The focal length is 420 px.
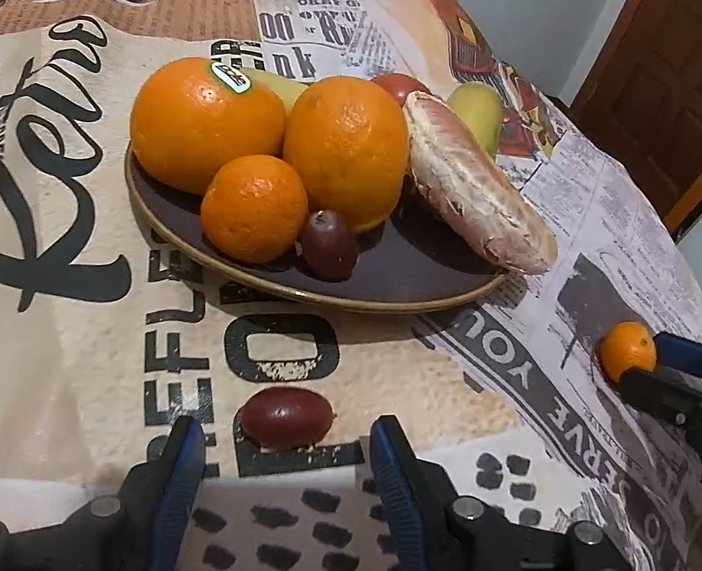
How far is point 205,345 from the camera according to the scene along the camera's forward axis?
138mm

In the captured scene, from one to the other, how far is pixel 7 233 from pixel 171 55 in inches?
7.99

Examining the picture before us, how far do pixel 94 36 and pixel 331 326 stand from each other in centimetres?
27.6

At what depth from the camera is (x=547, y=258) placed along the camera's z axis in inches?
6.35

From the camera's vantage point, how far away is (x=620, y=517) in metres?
0.138

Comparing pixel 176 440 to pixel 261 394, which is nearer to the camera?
pixel 176 440

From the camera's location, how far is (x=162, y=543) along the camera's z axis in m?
0.066

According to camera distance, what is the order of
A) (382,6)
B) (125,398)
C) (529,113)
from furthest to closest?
(382,6) > (529,113) > (125,398)

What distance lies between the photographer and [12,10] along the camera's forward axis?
0.713 ft

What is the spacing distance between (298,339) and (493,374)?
0.261 ft

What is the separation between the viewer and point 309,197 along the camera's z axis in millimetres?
146

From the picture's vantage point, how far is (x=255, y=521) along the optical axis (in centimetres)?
10.8

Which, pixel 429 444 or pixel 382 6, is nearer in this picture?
pixel 429 444

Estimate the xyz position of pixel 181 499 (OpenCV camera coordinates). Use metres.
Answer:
(-0.039, 0.050, 0.084)

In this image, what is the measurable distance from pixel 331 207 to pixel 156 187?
0.072m

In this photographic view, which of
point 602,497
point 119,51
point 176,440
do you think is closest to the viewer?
point 176,440

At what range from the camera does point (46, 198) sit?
0.153 metres

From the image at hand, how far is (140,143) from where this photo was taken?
0.455ft

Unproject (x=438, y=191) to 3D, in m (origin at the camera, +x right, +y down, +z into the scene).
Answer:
(0.035, -0.037, 0.161)

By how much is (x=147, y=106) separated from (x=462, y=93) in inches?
7.07

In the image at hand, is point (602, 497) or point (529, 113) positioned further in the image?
point (529, 113)

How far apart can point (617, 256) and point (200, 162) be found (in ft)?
0.869

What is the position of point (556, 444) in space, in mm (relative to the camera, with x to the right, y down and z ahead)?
(87, 62, 150)
